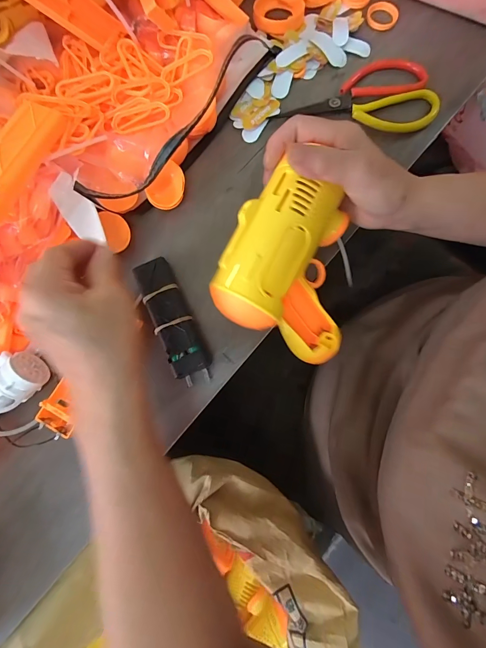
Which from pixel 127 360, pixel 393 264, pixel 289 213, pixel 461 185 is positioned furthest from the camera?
pixel 393 264

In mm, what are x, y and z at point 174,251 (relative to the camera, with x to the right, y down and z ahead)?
(-66, -73, 306)

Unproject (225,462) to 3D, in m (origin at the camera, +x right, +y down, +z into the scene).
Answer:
(-0.016, 0.132, 0.320)

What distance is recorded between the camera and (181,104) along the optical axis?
0.938 ft

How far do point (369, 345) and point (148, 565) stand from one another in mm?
240

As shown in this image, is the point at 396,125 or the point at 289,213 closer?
the point at 289,213

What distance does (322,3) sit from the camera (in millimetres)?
326

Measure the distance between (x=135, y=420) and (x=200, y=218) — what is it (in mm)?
201

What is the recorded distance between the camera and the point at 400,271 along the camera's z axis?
403mm

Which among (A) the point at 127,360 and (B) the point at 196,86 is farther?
(B) the point at 196,86

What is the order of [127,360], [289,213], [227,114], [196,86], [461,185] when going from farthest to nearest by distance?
[227,114] > [196,86] > [461,185] > [289,213] > [127,360]

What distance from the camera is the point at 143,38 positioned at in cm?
30.6

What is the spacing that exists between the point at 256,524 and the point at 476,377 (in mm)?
231

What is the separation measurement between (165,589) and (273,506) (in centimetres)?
14.4

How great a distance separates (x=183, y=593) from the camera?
19.8 centimetres

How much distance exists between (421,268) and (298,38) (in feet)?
1.02

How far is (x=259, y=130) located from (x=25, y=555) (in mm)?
434

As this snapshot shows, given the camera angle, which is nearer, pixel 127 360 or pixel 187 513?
pixel 127 360

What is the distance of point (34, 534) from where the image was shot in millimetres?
274

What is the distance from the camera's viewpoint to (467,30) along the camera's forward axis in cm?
32.0

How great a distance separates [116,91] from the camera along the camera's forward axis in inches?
11.06

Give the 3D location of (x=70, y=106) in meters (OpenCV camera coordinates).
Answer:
(-0.157, -0.200, 0.277)

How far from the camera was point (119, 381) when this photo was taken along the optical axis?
0.623ft
